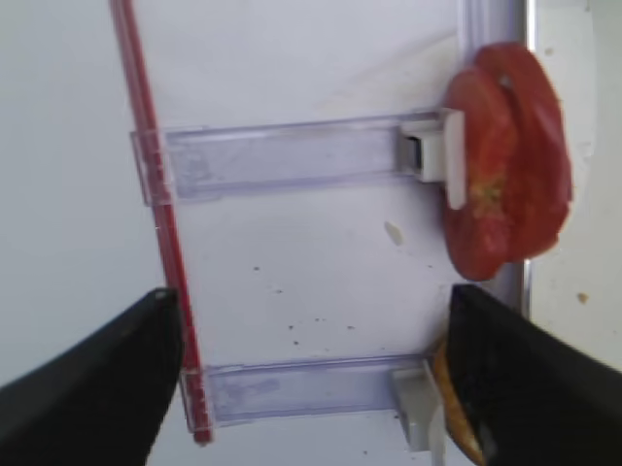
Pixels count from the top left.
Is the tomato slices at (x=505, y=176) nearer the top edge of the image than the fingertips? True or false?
True.
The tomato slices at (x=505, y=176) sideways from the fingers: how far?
3.1 in to the right.
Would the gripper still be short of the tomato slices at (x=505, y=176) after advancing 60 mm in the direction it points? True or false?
True.
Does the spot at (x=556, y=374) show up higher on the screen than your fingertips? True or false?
False.
